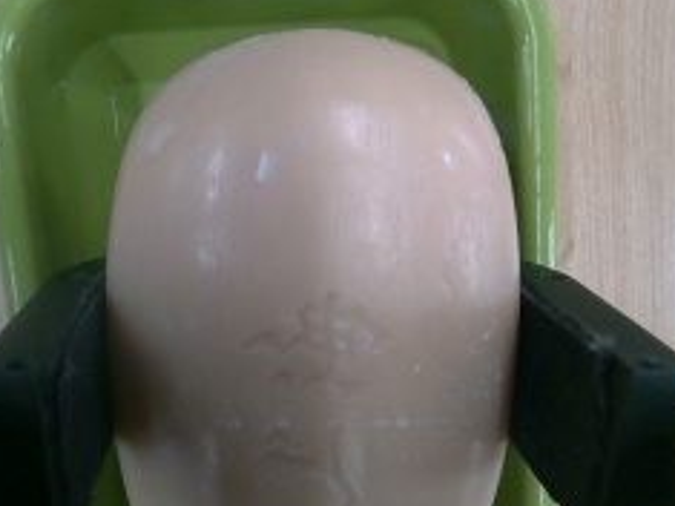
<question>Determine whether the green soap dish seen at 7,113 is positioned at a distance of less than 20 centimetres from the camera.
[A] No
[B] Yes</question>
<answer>[B]</answer>
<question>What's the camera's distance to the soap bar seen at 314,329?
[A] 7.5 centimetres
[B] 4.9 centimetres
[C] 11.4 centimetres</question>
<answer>[A]</answer>
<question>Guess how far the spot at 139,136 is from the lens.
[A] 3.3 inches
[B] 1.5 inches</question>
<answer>[A]</answer>
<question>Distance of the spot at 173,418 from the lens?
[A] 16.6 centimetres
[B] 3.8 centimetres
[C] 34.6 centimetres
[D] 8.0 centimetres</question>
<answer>[D]</answer>
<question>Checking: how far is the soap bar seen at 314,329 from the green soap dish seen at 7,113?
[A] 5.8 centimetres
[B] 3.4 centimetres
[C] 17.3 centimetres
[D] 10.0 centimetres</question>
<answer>[A]</answer>
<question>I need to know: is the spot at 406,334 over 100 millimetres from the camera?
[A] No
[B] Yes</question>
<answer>[A]</answer>
